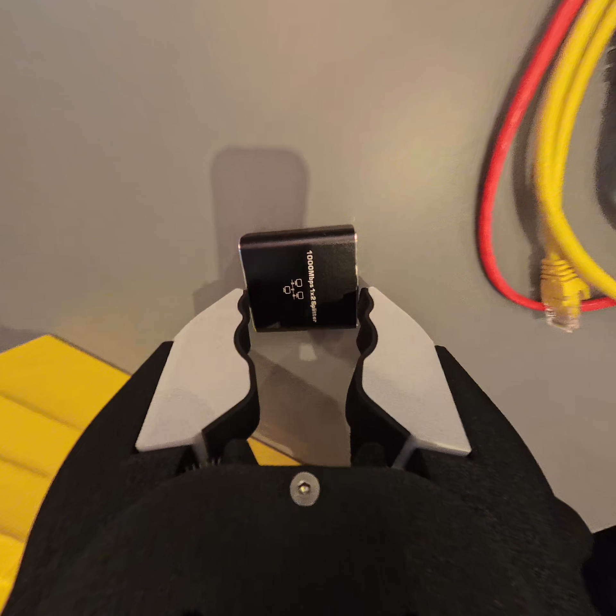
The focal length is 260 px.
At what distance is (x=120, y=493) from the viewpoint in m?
0.052

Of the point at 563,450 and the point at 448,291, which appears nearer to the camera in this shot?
the point at 448,291

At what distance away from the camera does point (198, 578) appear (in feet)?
0.128

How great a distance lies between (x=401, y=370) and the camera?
0.263 feet

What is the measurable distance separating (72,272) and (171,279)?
0.217 feet

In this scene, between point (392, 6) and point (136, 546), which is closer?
point (136, 546)

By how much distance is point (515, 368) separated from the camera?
0.534ft

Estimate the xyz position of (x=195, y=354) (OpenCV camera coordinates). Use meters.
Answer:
(-0.037, 0.015, 0.085)

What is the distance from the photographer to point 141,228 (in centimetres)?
14.8

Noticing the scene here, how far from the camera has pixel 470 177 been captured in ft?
0.397

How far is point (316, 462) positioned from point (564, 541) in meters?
0.200

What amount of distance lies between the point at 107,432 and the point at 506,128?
0.172 m

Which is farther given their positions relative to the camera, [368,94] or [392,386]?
[368,94]

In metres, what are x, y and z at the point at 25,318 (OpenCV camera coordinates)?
(-0.203, 0.007, 0.186)

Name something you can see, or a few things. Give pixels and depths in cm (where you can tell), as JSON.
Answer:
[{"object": "small black switch", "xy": [300, 276], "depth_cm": 12.8}, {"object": "red cord", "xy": [496, 166]}, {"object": "yellow plug", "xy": [560, 293], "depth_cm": 12.5}, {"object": "grey table", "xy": [133, 133], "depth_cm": 12.7}]

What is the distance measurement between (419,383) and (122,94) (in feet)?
0.577

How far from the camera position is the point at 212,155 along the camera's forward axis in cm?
12.8

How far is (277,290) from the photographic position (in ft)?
0.431
